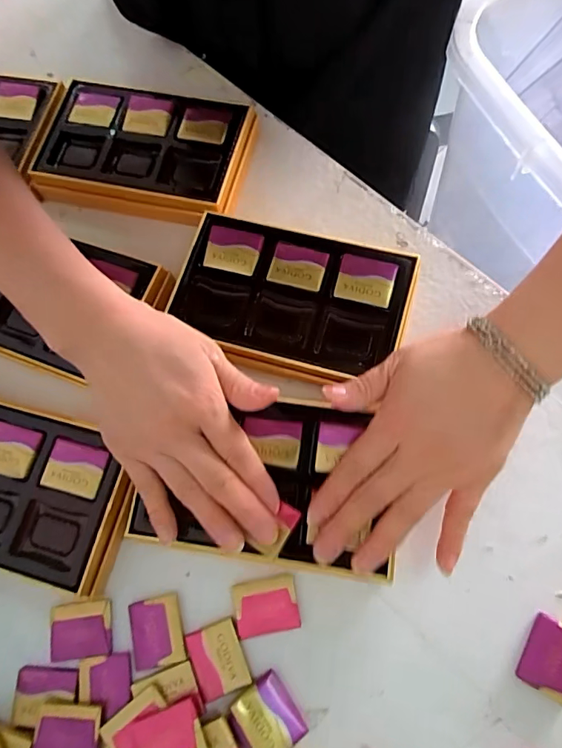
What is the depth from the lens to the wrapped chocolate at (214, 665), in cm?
29.3
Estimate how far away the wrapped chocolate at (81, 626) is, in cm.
30.3
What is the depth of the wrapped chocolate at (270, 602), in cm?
29.8
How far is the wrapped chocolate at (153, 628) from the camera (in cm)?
29.8
